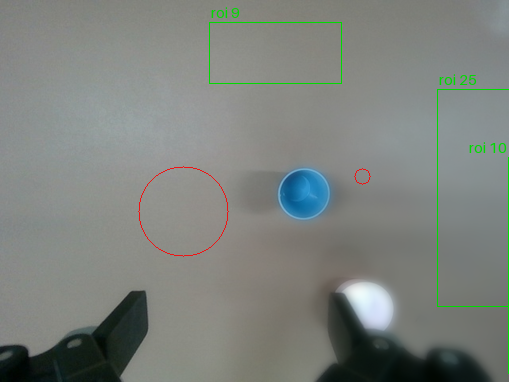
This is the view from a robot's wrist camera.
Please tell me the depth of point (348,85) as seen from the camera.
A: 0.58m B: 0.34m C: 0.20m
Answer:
A
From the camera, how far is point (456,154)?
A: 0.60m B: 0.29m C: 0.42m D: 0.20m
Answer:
A
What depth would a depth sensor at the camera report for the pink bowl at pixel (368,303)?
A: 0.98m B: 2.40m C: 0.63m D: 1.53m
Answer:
C
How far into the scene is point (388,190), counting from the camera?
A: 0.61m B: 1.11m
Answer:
A
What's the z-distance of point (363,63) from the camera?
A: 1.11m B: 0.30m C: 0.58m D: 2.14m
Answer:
C
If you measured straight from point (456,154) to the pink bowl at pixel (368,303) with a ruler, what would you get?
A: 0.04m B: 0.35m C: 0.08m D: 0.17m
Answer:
B
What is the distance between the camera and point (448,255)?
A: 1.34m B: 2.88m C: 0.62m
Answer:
C
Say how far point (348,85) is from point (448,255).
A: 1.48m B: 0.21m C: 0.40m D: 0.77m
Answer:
C
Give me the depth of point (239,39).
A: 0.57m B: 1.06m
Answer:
A
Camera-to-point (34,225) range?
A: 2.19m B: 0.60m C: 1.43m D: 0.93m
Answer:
B
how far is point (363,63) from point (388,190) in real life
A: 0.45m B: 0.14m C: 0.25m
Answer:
C
